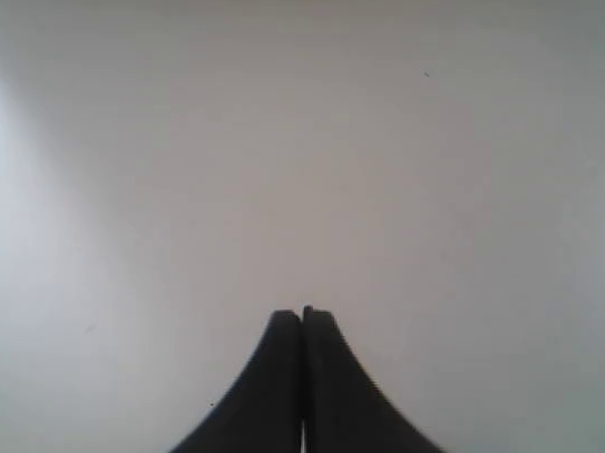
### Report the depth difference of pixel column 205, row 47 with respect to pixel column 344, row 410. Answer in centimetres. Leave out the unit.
39.9

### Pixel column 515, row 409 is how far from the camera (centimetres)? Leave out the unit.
21.4

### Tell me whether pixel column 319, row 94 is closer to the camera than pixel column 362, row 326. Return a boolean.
false

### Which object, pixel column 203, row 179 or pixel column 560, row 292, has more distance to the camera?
pixel column 203, row 179

